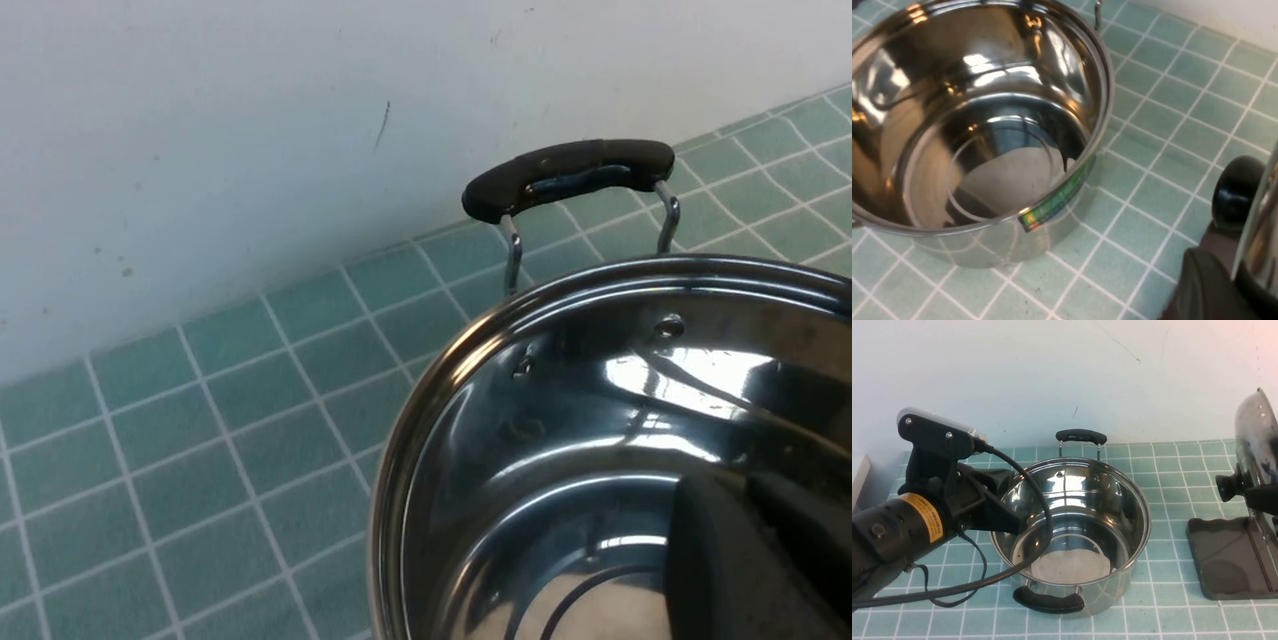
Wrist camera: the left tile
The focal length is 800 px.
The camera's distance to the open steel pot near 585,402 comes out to 33 centimeters.
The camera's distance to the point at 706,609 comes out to 9 centimeters.
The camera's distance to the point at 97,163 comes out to 38 centimeters.
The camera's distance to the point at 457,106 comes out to 46 centimeters.
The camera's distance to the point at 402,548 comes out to 24 centimeters.
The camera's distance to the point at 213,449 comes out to 41 centimeters.
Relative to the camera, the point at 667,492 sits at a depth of 36 centimeters.
